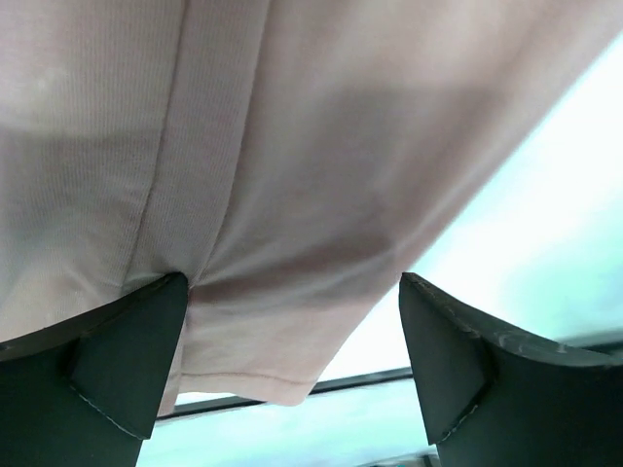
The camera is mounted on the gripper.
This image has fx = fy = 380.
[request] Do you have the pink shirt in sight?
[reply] Yes.
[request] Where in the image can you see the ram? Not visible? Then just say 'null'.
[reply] null
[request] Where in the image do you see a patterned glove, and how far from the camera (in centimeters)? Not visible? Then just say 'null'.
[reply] null
